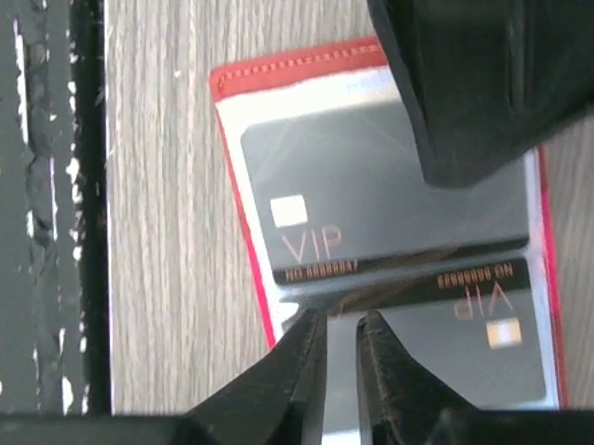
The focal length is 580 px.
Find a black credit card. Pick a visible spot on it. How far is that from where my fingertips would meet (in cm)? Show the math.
Where the fingertips would meet: at (337, 323), depth ≈ 14.9 cm
Black credit card: at (354, 217), depth ≈ 18.7 cm
Ahead = object depth - fingertip depth = 18.7 - 14.9 = 3.8 cm
Right of the fingertips ≈ 0.5 cm
Down from the fingertips ≈ -2.9 cm
Total distance = √(ahead² + right² + down²) = √(3.8² + 0.5² + (-2.9)²) = 4.8 cm
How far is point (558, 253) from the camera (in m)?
0.20
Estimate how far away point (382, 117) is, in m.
0.18
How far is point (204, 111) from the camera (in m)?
0.20
